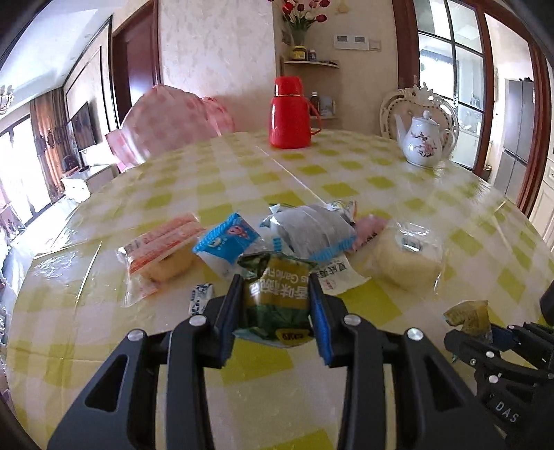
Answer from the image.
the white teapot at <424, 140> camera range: 45 cm.
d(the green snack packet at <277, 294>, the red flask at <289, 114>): 61 cm.
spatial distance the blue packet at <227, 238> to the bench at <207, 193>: 24 cm.
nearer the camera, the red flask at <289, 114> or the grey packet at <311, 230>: The grey packet.
